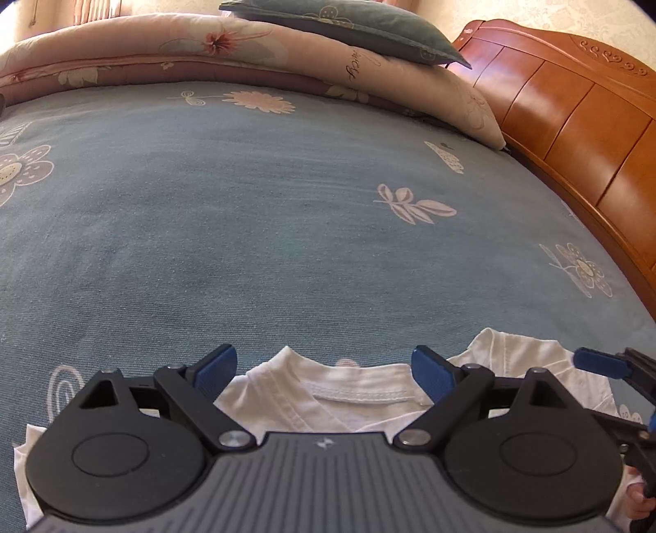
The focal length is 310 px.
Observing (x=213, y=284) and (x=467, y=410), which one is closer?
(x=467, y=410)

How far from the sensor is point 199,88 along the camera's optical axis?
1.747 ft

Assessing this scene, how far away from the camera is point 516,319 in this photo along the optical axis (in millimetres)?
263

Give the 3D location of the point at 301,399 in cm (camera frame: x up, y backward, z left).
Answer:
(-6.8, -16.1, 1.3)

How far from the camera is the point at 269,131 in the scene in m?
0.414

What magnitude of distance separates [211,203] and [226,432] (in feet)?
0.790

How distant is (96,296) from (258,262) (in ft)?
0.409

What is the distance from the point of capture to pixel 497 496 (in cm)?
3.9

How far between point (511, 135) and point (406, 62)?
0.526m

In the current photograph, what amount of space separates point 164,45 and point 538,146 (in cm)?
117.1

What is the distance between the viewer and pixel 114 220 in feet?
0.702

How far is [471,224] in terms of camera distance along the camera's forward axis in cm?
37.6

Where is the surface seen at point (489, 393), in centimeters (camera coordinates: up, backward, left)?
(-3.7, -8.3, -5.3)

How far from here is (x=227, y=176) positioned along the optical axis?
11.81 inches

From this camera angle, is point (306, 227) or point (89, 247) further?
point (306, 227)

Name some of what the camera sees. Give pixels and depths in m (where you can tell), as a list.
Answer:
- blue flowered bed sheet (286,229): 0.267 m
- white garment (352,393): 0.171 m
- wooden headboard (574,122)

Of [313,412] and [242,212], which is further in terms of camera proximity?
[242,212]

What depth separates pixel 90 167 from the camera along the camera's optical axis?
253 millimetres
